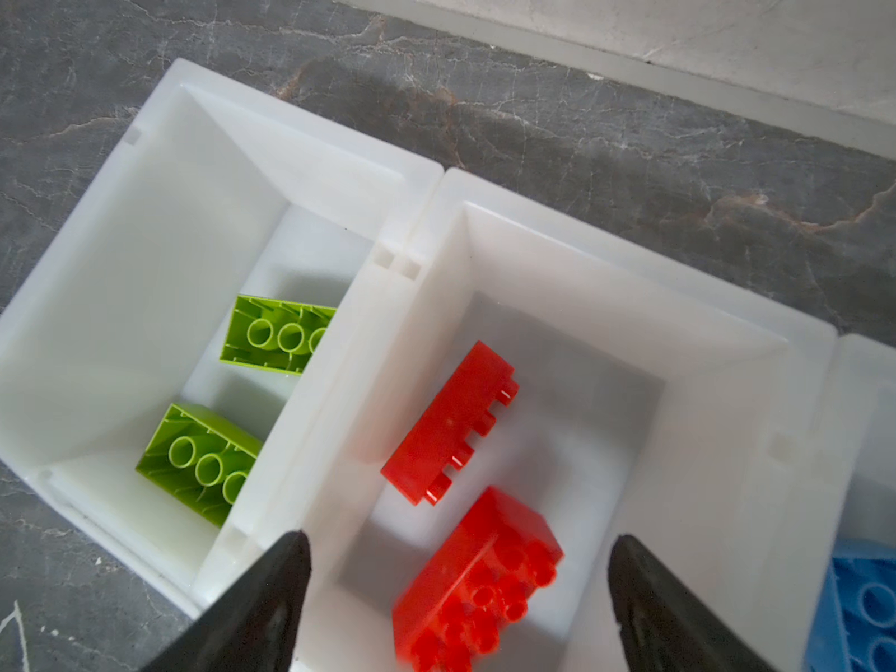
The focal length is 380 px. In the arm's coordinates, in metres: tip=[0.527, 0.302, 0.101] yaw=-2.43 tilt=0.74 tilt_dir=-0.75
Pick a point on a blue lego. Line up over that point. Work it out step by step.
Blue lego: at (873, 626)
Going straight down, the gripper lands at: (469, 516)
Gap right in the picture ≈ 0.142 m
Gap up in the picture ≈ -0.034 m
Picture right, in the arm's axes = (cos(yaw), sin(yaw)) = (cos(-2.43), sin(-2.43)) = (-0.757, -0.653)
Picture up, in the arm's axes = (-sin(yaw), cos(yaw)) = (0.653, -0.757)
Move = gap right · picture right + gap up · picture up = 0.142 · (-0.757, -0.653) + (-0.034) · (0.653, -0.757) = (-0.130, -0.067) m
New position = tip + move = (0.527, 0.302) + (-0.130, -0.067) = (0.397, 0.235) m
Distance to move = √((-0.130)² + (-0.067)²) = 0.146 m
Lined up already (within 0.02 m)? 0.146 ≥ 0.02, so no
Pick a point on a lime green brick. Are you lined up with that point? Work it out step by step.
Lime green brick: at (276, 332)
Going straight down, the gripper lands at: (469, 516)
Gap right in the picture ≈ -0.093 m
Gap up in the picture ≈ 0.073 m
Picture right, in the arm's axes = (cos(yaw), sin(yaw)) = (cos(-2.43), sin(-2.43)) = (-0.757, -0.653)
Picture up, in the arm's axes = (-sin(yaw), cos(yaw)) = (0.653, -0.757)
Move = gap right · picture right + gap up · picture up = -0.093 · (-0.757, -0.653) + 0.073 · (0.653, -0.757) = (0.118, 0.005) m
New position = tip + move = (0.527, 0.302) + (0.118, 0.005) = (0.645, 0.307) m
Distance to move = √(0.118² + 0.005²) = 0.118 m
Lined up (within 0.02 m)? 0.118 ≥ 0.02, so no
